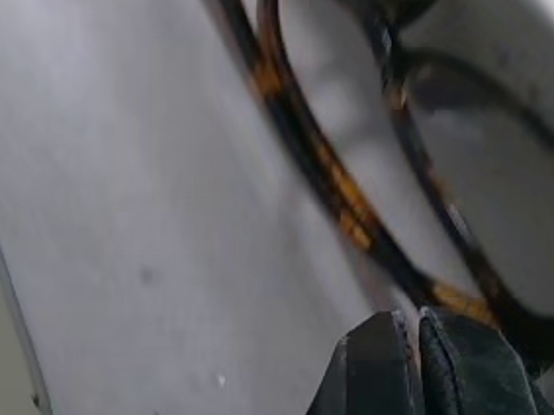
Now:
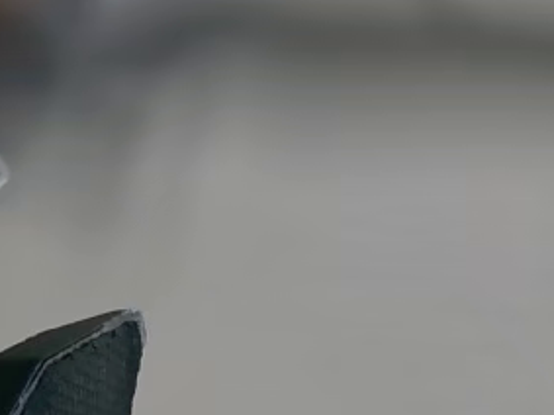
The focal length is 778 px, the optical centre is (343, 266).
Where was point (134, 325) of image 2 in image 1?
on the gripper
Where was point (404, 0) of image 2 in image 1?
out of view
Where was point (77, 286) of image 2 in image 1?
out of view
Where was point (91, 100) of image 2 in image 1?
out of view
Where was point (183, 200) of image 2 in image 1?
out of view
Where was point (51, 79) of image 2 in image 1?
out of view
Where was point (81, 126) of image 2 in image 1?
out of view
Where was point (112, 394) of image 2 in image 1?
on the gripper
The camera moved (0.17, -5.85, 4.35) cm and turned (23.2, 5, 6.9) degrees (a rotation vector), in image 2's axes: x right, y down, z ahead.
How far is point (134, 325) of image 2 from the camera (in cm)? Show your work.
Same point in image 1: it moves with the camera, so can't triangulate
Depth by eye ≈ 9.9 cm
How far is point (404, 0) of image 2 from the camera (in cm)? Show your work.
Same point in image 1: out of view, so can't triangulate
Depth by eye ≈ 31.7 cm
